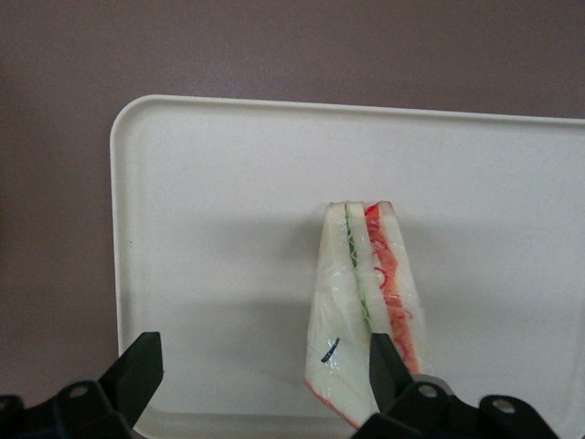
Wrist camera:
camera to the spot at (130,61) distance pls
Answer: 24.3 centimetres
Please estimate how far the spot at (531,194) lies from the spot at (176,285).
Answer: 27.5 centimetres
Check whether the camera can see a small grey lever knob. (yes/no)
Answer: No
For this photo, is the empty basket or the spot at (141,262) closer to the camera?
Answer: I can't find the empty basket in this picture.
Determine whether the sandwich is positioned farther from the camera than the spot at (365,47). (yes/no)
Answer: No
